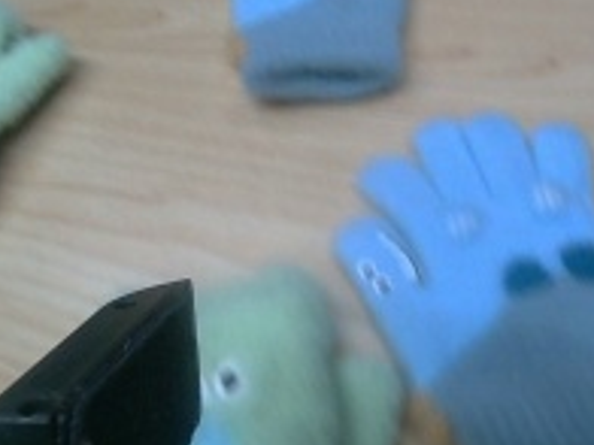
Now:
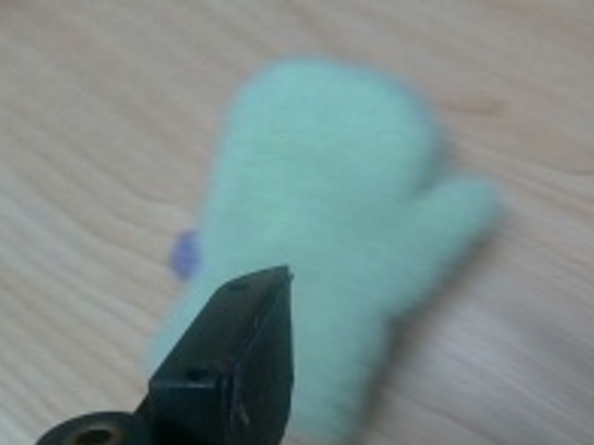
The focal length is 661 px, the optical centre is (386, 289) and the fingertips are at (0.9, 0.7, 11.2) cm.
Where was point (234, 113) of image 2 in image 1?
out of view
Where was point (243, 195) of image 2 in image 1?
out of view
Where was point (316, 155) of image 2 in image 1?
out of view
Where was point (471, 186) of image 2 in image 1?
[42, 39]
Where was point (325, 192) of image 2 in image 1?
out of view
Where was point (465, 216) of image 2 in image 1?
[39, 58]
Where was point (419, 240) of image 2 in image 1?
[3, 79]
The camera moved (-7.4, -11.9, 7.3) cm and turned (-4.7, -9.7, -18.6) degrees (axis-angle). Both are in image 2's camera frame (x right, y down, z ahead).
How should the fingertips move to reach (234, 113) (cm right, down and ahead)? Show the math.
Match in image 1: out of view, so can't triangulate
Estimated depth: about 20.1 cm
Right of the camera = (x - centre x) * depth / focal length = (234 - 386) * 20.1 / 661 = -4.6 cm
Down from the camera = (y - centre y) * depth / focal length = (113 - 289) * 20.1 / 661 = -5.4 cm
From the fingertips = (right, down, depth) - fingertips = (-4.6, -5.4, 20.1) - (0.9, 0.7, 11.2) = (-5.5, -6.1, 8.9) cm
Between the fingers? no
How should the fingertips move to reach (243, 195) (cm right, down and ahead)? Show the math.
Match in image 1: out of view, so can't triangulate
Estimated depth: about 18.8 cm
Right of the camera = (x - centre x) * depth / focal length = (243 - 386) * 18.8 / 661 = -4.1 cm
Down from the camera = (y - centre y) * depth / focal length = (195 - 289) * 18.8 / 661 = -2.7 cm
From the fingertips = (right, down, depth) - fingertips = (-4.1, -2.7, 18.8) - (0.9, 0.7, 11.2) = (-5.0, -3.4, 7.6) cm
Between the fingers? no
